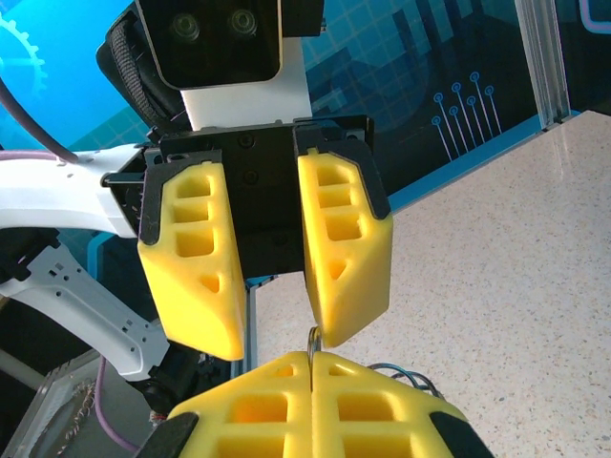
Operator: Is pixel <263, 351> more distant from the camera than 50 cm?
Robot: Yes
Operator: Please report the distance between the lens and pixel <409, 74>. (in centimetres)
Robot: I'd say 67.3 cm.
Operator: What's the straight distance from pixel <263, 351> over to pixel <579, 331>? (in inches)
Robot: Estimated: 17.3 in.
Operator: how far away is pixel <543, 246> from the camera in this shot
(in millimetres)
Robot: 497 mm.
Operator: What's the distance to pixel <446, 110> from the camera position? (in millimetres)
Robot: I'd estimate 714 mm.
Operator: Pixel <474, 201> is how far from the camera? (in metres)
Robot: Roughly 0.631 m.
